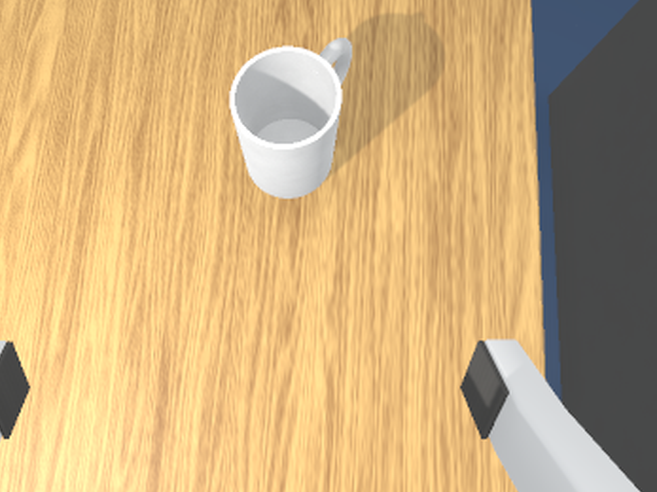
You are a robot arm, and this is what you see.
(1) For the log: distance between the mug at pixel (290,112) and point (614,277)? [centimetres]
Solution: 75.3 centimetres
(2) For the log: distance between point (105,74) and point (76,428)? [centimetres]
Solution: 27.8 centimetres
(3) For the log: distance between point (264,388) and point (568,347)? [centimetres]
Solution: 87.0 centimetres
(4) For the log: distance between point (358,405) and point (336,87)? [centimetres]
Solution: 20.8 centimetres
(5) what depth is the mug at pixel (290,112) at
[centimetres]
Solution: 38.4 centimetres
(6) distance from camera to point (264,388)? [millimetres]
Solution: 354 millimetres
